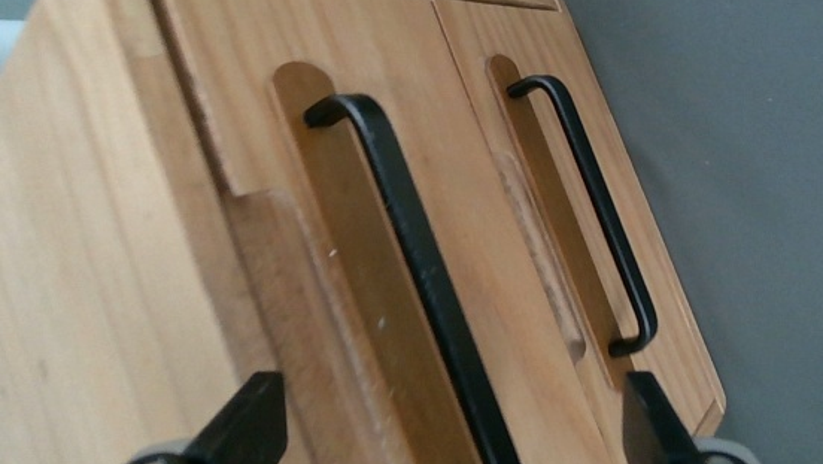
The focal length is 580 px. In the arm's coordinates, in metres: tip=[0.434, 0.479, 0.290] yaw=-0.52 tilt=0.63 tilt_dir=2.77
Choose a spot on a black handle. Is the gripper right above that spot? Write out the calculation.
Black handle: pixel (637, 294)
Going straight down, the gripper lands at: (730, 176)
Offset right in the image ~ -0.015 m
Offset up in the image ~ -0.043 m
Image right, in the arm's axes = (cos(yaw), sin(yaw)) = (cos(-0.52), sin(-0.52)) = (0.868, -0.497)
Image up, in the arm's axes = (-sin(yaw), cos(yaw)) = (0.497, 0.868)
Move = offset right * image right + offset up * image up = -0.015 * (0.868, -0.497) + (-0.043) * (0.497, 0.868) = (-0.034, -0.030) m
New position = tip + move = (0.434, 0.479) + (-0.034, -0.030) = (0.400, 0.449) m
Length of the move = sqrt((-0.034)**2 + (-0.030)**2) = 0.045 m
Lined up (within 0.02 m)? 0.045 >= 0.02, so no
